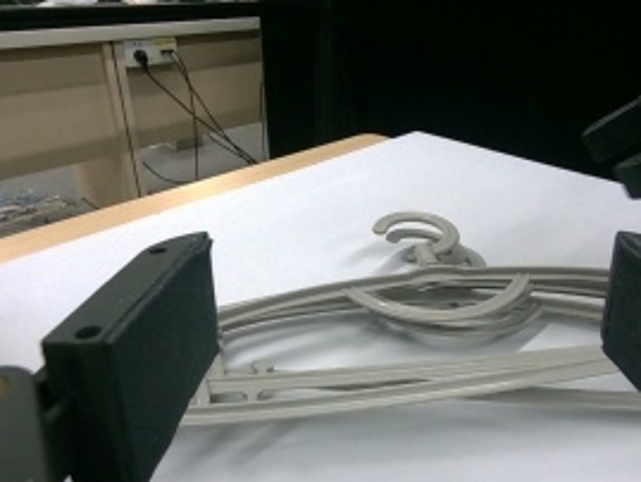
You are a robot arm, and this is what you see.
Tell me how far into the scene the spot at pixel (x=25, y=344) sits, measured from the camera.
Answer: Approximately 33.7cm.
Tell me how far into the scene the spot at pixel (x=432, y=189) sits, measured from the camera.
Answer: Approximately 54.4cm.
Tell me how far into the scene the spot at pixel (x=473, y=115) sits, measured from the camera.
Answer: Approximately 114.1cm.
Tell me how far into the scene the spot at pixel (x=630, y=330) sits, measured from the camera.
Answer: Approximately 9.0cm.
Tell me how far into the scene the spot at pixel (x=475, y=184) sits, measured from the camera.
Answer: Approximately 54.9cm.
